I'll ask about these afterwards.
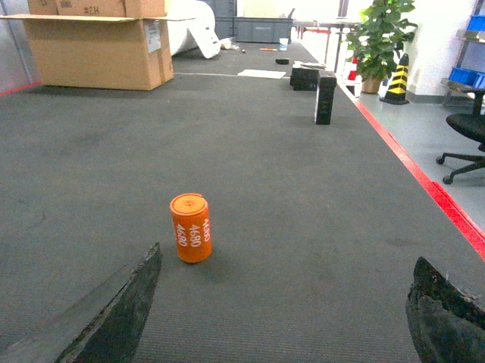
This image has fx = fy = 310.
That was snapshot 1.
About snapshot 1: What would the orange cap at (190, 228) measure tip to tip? 9.1 cm
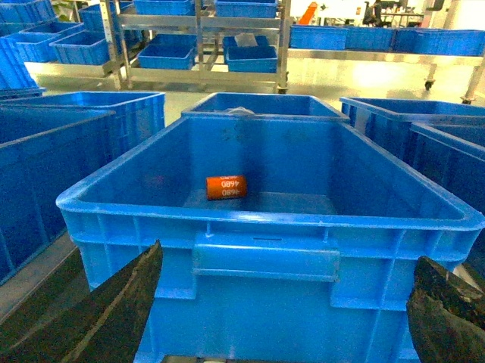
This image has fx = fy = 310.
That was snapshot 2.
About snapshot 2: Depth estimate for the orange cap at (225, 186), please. 59.7 cm
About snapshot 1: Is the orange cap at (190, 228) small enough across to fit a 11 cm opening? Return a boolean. true
